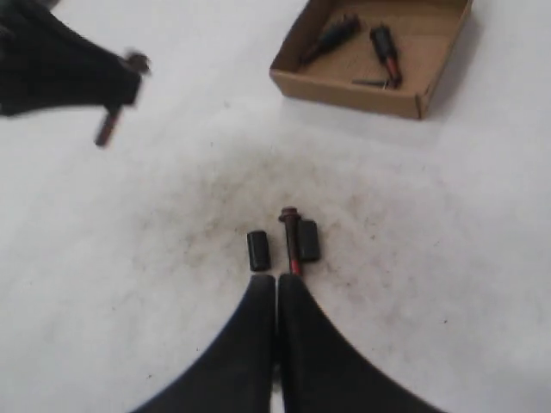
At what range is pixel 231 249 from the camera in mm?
390

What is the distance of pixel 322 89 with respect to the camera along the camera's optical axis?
40.7 centimetres

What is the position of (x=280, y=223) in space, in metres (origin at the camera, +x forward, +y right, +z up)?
(0.385, 0.004, -0.034)

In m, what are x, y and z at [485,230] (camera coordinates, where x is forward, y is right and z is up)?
(0.319, 0.157, -0.033)

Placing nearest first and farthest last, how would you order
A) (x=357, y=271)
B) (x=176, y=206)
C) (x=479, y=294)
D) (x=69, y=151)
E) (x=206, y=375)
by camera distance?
(x=206, y=375), (x=479, y=294), (x=357, y=271), (x=176, y=206), (x=69, y=151)

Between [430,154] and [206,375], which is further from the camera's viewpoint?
[430,154]

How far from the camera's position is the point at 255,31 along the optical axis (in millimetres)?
524

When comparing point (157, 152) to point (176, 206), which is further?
point (157, 152)

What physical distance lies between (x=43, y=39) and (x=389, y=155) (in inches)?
10.91

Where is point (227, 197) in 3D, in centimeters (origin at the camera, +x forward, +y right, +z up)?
(41.9, -4.8, -1.1)

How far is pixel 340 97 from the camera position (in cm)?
40.7

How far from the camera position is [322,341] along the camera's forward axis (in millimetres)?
81

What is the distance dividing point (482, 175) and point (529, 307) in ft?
0.347

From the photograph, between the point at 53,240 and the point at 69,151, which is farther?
the point at 69,151

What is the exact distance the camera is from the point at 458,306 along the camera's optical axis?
0.989 feet

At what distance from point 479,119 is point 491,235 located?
0.107 m

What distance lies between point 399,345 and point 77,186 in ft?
1.307

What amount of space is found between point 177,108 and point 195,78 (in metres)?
0.046

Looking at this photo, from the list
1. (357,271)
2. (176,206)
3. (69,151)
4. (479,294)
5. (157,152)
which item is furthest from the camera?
(69,151)

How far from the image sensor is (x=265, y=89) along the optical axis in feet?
1.547

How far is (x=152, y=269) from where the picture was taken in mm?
411

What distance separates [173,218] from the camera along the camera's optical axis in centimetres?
43.1

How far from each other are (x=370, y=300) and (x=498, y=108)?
197mm
